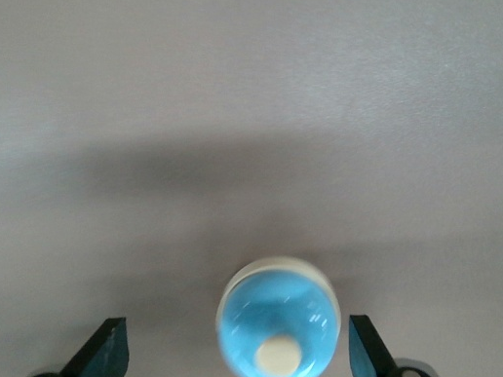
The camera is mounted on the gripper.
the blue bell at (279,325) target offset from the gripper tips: right 0.02 m, down 0.00 m, forward 0.01 m
